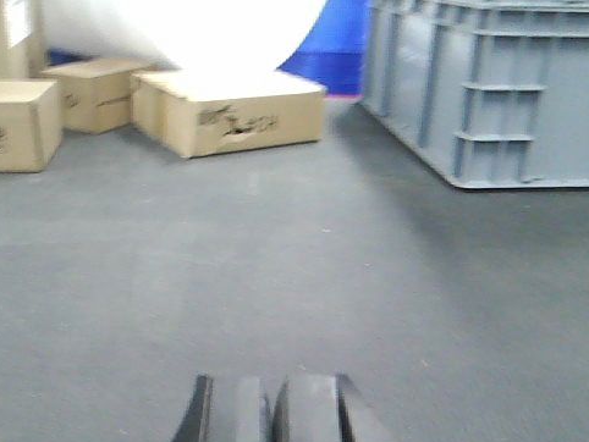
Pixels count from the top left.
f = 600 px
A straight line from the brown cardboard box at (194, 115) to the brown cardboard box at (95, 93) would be 21.7 cm long.
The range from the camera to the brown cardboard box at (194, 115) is 87.6 cm.
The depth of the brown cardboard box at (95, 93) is 99.0 cm.
